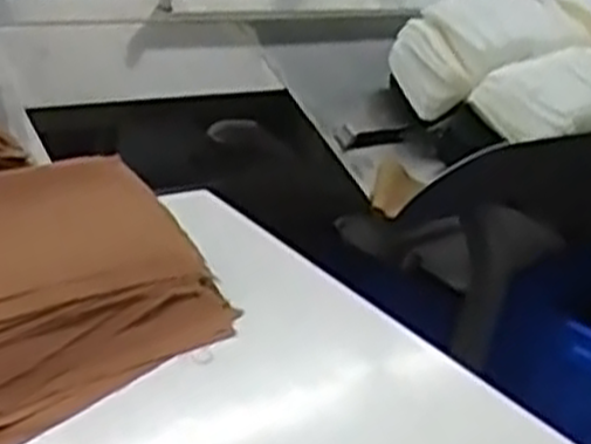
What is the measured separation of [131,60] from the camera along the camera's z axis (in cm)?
108.7

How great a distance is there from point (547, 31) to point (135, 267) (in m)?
0.776

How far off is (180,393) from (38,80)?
0.528 meters

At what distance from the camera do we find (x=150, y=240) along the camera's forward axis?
567 mm

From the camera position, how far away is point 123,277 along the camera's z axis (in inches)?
20.92

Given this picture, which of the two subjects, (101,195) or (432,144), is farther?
(432,144)

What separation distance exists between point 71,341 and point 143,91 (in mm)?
580

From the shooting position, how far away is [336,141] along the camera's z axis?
1070 millimetres

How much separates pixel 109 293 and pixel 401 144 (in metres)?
0.676

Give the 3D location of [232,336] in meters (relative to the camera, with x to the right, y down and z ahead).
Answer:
(-0.038, 0.069, 0.558)

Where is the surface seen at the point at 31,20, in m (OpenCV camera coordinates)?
(-0.296, -0.227, 1.024)

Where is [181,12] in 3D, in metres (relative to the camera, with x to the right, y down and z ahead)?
(-0.138, -0.254, 1.125)

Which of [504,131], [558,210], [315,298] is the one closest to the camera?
[315,298]

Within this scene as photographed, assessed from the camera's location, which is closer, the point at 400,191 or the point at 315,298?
the point at 315,298

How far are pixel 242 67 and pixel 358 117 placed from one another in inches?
8.43

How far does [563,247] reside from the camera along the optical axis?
1483mm

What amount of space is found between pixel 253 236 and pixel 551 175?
0.843 m

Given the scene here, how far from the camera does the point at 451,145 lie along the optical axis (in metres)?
1.139

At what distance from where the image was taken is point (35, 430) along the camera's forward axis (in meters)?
0.449

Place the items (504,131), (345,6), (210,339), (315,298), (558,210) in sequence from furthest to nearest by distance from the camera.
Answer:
(558,210) > (345,6) > (504,131) > (315,298) > (210,339)

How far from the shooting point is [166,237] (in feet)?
1.896

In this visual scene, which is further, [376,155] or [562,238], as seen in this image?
[562,238]

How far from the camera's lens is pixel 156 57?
1.101 meters
